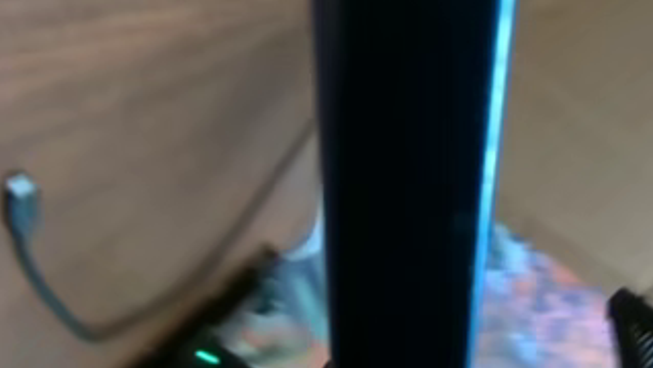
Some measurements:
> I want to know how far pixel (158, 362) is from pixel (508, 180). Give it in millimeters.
about 611 mm
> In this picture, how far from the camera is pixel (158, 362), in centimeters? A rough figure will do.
about 55 cm
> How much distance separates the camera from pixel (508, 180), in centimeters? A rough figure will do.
about 98 cm
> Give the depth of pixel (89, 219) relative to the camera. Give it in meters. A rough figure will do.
about 0.34 m
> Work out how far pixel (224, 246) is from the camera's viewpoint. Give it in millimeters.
about 551 mm
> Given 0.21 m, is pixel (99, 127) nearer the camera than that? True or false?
false
